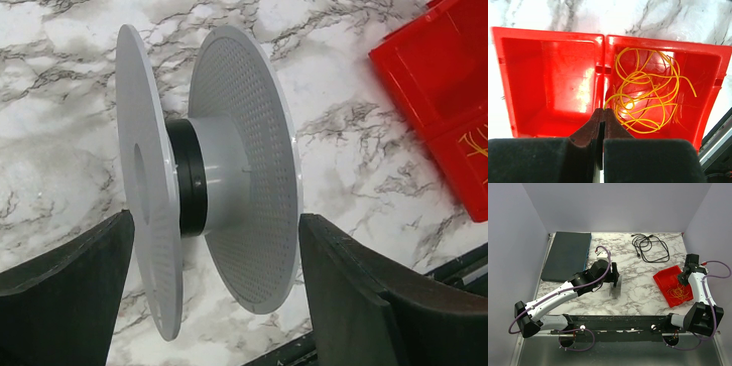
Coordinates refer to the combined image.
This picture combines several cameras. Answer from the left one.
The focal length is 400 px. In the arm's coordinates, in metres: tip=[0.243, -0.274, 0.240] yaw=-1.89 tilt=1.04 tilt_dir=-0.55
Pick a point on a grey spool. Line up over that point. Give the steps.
Grey spool: pixel (243, 171)
Going straight down, the gripper lands at: (137, 224)
Error right in the image ~ 0.044 m
Error up in the image ~ 0.032 m
Image right, in the arm's axes = (cos(yaw), sin(yaw)) = (cos(-1.89), sin(-1.89)) = (-0.314, -0.949)
Image up, in the arm's axes = (-sin(yaw), cos(yaw)) = (0.949, -0.314)
Move = error right * image right + error up * image up = 0.044 * (-0.314, -0.949) + 0.032 * (0.949, -0.314) = (0.017, -0.052) m
New position = tip + move = (0.243, -0.274) + (0.017, -0.052) = (0.260, -0.326) m
Distance to move = sqrt(0.017**2 + (-0.052)**2) = 0.055 m
Lined up before the move (within 0.02 m)? 0.055 >= 0.02, so no
